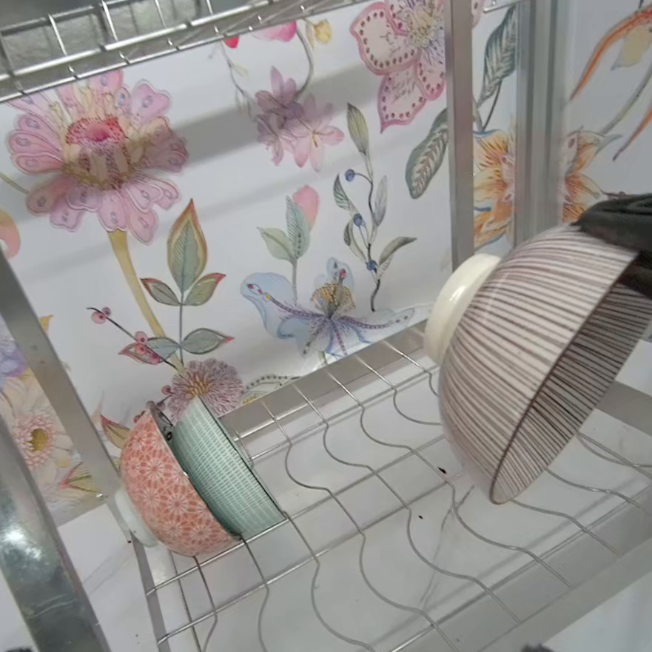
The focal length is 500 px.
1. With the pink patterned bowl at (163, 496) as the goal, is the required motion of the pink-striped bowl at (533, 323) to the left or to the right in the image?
left
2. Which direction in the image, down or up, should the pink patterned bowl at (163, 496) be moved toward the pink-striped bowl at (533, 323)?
up
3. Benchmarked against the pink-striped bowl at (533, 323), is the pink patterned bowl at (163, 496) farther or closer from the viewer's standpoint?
farther
